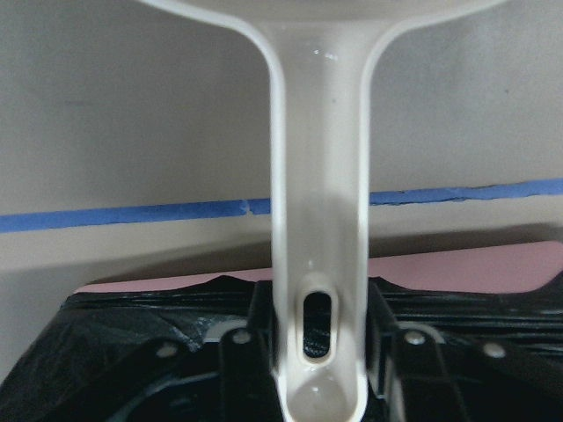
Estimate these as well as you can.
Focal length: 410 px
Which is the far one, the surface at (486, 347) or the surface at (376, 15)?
The surface at (376, 15)
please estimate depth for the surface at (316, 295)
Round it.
Approx. 15 cm
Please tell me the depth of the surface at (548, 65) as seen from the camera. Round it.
Approx. 20 cm
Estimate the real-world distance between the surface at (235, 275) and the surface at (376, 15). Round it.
Approx. 14 cm
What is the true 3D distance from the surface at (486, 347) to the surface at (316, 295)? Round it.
Approx. 6 cm
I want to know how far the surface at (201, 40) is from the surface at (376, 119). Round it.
Approx. 9 cm
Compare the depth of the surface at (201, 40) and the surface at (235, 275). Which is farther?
The surface at (235, 275)
